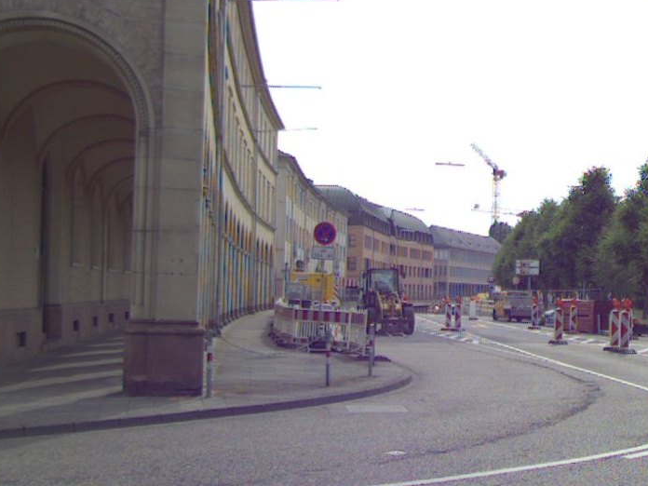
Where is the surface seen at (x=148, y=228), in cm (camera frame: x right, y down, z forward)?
(-227, -17, 1276)

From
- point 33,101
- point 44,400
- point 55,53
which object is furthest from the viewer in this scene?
point 33,101

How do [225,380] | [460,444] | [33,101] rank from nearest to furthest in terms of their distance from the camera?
[460,444]
[225,380]
[33,101]

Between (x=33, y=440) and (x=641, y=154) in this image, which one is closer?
(x=33, y=440)

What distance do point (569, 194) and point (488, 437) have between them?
223 feet

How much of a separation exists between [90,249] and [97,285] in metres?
1.18

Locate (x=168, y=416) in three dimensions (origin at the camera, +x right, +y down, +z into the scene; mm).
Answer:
(-1742, 1929, 10917)

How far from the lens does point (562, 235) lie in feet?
240

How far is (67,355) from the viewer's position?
56.9 ft

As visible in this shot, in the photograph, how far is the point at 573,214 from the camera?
239ft

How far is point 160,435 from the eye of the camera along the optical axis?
958cm

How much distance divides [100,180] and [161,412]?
18.0 meters

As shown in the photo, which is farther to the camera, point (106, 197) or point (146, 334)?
point (106, 197)

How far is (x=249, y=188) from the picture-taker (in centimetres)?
5619

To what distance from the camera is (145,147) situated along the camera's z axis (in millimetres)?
12809

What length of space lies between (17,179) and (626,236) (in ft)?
157

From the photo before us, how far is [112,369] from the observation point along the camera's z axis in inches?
590

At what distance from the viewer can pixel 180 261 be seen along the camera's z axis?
41.9 feet

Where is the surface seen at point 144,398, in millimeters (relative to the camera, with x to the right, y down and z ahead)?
(-2119, 1828, 11531)

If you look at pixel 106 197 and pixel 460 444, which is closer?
pixel 460 444

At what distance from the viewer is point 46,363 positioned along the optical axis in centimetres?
1574

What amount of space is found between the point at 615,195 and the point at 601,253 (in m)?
7.53

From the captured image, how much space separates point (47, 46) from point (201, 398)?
667 centimetres
